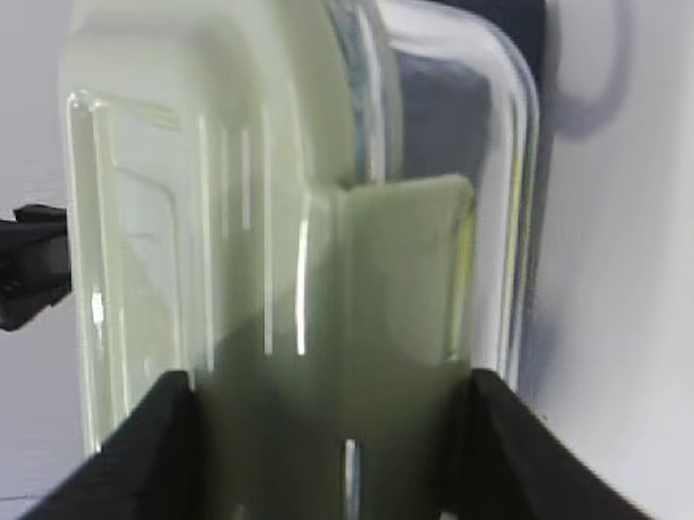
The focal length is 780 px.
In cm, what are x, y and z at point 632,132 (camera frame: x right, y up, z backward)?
(12.0, 5.4, -33.1)

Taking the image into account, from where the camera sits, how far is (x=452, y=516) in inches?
4.37

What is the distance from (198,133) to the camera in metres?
0.096

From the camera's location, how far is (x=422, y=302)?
9.5cm

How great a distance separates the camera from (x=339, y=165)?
9.0cm

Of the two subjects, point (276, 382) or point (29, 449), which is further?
point (29, 449)

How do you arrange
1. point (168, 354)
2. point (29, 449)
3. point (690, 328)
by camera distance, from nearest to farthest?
1. point (168, 354)
2. point (690, 328)
3. point (29, 449)

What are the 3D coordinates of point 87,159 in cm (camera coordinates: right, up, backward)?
(-4.8, 1.9, -14.3)

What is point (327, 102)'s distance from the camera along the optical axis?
90 mm

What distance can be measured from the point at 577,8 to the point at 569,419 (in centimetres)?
19.0

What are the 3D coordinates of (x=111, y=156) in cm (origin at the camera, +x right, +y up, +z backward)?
(-4.1, 1.8, -13.5)

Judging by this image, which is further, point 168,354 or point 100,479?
point 168,354

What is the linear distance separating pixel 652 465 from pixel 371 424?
25.6 cm

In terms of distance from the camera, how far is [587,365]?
34.9cm

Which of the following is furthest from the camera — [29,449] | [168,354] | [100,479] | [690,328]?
[29,449]

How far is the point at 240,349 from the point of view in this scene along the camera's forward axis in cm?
10.0

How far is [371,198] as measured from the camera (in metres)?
0.088

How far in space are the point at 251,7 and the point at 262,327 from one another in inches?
1.56

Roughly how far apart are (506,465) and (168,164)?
6.3cm

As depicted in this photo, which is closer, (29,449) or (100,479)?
(100,479)

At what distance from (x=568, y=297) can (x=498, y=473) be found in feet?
0.928

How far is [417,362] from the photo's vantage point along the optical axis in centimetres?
9.7

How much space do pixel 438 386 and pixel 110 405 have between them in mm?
84
